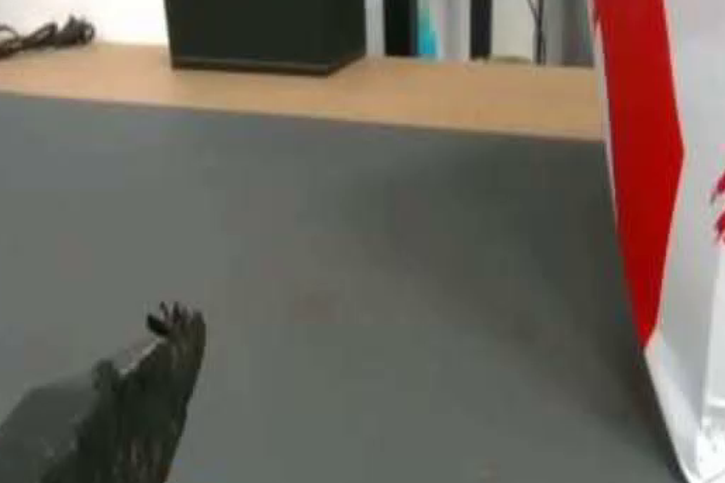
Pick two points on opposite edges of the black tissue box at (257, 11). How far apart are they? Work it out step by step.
Actual span ~ 22.8 cm
Opposite edges: (166, 11), (363, 11)
Span in the image = 363 - 166 = 197 px
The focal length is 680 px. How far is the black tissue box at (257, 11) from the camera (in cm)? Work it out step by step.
Depth = focal length * actual span / span in the image = 680 * 22.8 / 197 = 78.7 cm
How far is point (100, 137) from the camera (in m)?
0.589
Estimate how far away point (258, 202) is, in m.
0.463
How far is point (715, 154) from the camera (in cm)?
20.8
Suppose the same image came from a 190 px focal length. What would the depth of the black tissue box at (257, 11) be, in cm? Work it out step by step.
Depth = focal length * actual span / span in the image = 190 * 22.8 / 197 = 22.0 cm
